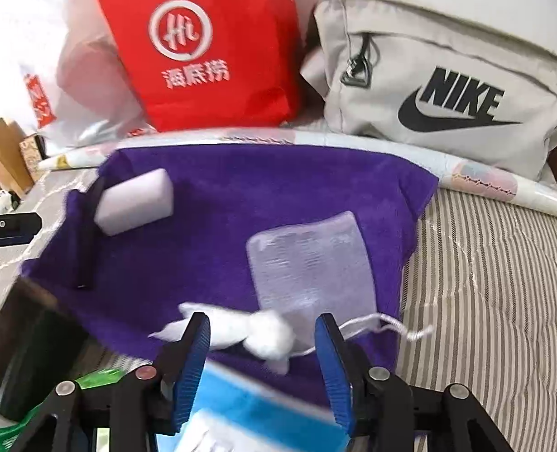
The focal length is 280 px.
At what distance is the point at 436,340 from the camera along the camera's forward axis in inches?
6.67

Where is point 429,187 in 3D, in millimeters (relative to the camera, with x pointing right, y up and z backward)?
(136, 37, -225)

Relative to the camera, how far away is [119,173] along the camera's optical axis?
0.308 meters

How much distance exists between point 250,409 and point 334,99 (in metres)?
0.298

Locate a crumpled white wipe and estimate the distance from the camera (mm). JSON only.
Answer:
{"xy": [252, 332], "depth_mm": 161}

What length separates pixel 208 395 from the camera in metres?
0.112

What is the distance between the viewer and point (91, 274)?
23.3 centimetres

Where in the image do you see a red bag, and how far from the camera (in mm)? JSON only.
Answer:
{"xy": [203, 41], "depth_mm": 270}

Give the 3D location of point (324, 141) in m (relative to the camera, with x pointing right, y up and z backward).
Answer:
(0.046, 0.084, -0.265)

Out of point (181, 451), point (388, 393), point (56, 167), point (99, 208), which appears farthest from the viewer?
point (56, 167)

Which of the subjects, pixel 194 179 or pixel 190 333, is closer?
pixel 190 333

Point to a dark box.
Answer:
[26, 348]

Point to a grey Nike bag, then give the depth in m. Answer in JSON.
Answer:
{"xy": [447, 91], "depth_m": 0.216}

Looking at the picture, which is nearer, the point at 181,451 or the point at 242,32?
the point at 181,451

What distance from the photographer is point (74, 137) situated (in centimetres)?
35.2

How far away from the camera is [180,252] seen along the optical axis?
0.240 metres

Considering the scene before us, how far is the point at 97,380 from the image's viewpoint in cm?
14.9

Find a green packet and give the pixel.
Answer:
(8, 434)

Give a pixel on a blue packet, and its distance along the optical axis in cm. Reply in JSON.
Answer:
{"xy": [248, 448], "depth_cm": 9.4}

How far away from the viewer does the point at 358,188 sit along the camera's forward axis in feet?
0.767

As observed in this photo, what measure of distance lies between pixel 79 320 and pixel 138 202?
0.419 ft

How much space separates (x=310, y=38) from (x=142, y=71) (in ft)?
0.774

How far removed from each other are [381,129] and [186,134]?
223 mm
